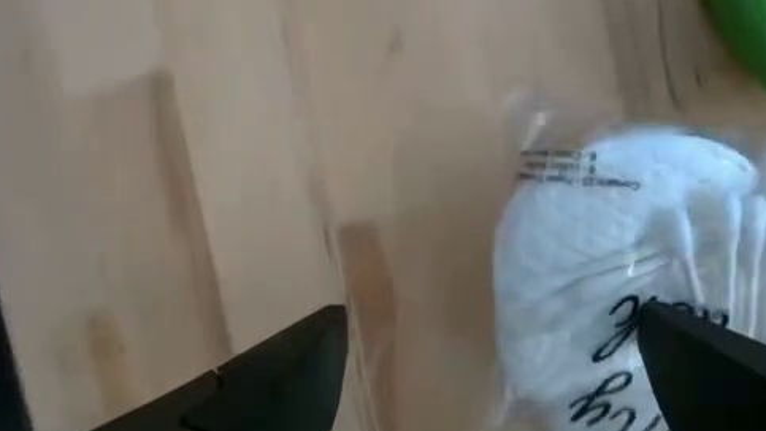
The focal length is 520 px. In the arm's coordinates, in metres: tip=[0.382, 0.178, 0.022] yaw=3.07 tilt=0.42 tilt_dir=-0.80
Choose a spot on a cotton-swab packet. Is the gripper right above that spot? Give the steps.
Cotton-swab packet: at (682, 290)
Going straight down, the gripper lands at: (505, 319)
Error right in the picture ≈ 0.036 m
Error up in the picture ≈ 0.008 m
Picture right, in the arm's axes = (cos(yaw), sin(yaw)) = (cos(3.07), sin(3.07)) = (-0.997, 0.072)
Picture up, in the arm's axes = (-sin(yaw), cos(yaw)) = (-0.072, -0.997)
Move = error right × picture right + error up × picture up = 0.036 × (-0.997, 0.072) + 0.008 × (-0.072, -0.997) = (-0.036, -0.005) m
Target = tip + move = (0.382, 0.178) + (-0.036, -0.005) = (0.346, 0.173) m
Length of the move = √((-0.036)² + (-0.005)²) = 0.036 m
Lined up (within 0.02 m)? 0.036 ≥ 0.02, so no
